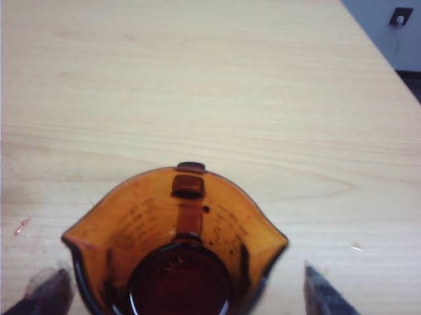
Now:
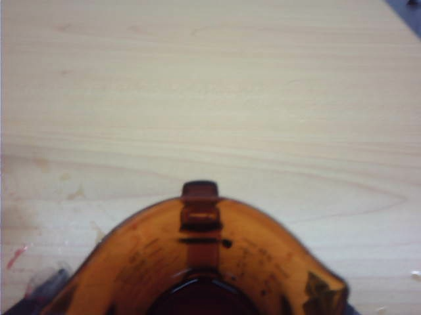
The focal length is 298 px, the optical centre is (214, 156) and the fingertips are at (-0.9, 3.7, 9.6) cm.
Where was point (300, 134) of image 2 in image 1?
[271, 132]
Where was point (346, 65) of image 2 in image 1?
[316, 77]
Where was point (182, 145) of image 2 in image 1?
[168, 139]
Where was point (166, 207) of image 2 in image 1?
[163, 172]
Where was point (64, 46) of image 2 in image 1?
[64, 50]
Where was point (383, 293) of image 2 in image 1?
[328, 258]
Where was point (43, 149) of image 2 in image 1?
[45, 138]
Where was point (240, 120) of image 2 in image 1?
[220, 119]
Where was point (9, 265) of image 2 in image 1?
[16, 232]
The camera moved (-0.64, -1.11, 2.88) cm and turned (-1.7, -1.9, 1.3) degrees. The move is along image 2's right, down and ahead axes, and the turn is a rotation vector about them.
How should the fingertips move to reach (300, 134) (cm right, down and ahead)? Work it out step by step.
Same point in image 1: (271, 132)
Lens distortion: small
Without the rotation = (271, 132) rotated by (1.7, 1.9, -1.3) degrees = (281, 121)
Disparity in x = 281 - 300 = -19 px
Pixels from centre = 281 - 214 = 67 px
Depth = (focal length * move right - pixels from centre * move ahead) / disparity = (298 * (-0.64) - 67 * 2.88) / (-19) = (-190.72 - 192.96) / (-19) = -383.68 / (-19) = 20.2 cm
Right of the camera = (x - centre x) * depth / focal length = (300 - 214) * 20.2 / 298 = 5.8 cm
Down from the camera = (y - centre y) * depth / focal length = (134 - 156) * 20.2 / 298 = -1.5 cm
Offset = (right, down, depth) - fingertips = (5.8, -1.5, 20.2) - (-0.9, 3.7, 9.6) = (6.7, -5.2, 10.6) cm
Is that point where the fingertips would close? no
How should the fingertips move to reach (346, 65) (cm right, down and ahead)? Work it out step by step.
Same point in image 1: (316, 77)
Lens distortion: small
Without the rotation = (316, 77) rotated by (1.7, 1.9, -1.3) degrees = (326, 64)
Disparity in x = 326 - 346 = -20 px
Pixels from centre = 326 - 214 = 112 px
Depth = (focal length * move right - pixels from centre * move ahead) / disparity = (298 * (-0.64) - 112 * 2.88) / (-20) = (-190.72 - 322.56) / (-20) = -513.28 / (-20) = 25.7 cm
Right of the camera = (x - centre x) * depth / focal length = (346 - 214) * 25.7 / 298 = 11.4 cm
Down from the camera = (y - centre y) * depth / focal length = (65 - 156) * 25.7 / 298 = -7.8 cm
Offset = (right, down, depth) - fingertips = (11.4, -7.8, 25.7) - (-0.9, 3.7, 9.6) = (12.3, -11.5, 16.1) cm
Is that point where the fingertips would close? no
